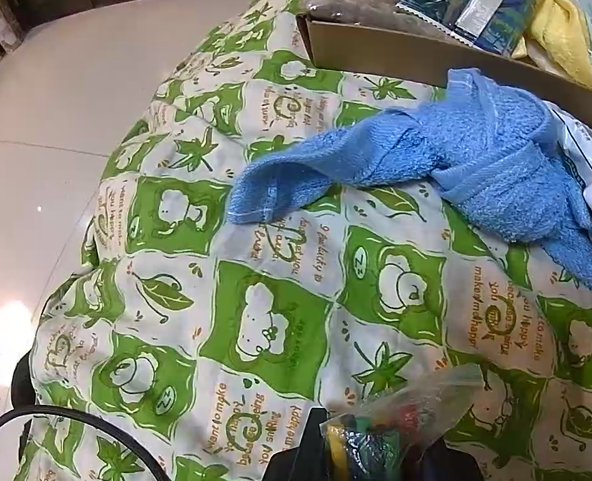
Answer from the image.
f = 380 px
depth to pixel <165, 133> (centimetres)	19.4
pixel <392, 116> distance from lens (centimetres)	16.3
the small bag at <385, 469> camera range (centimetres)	8.6
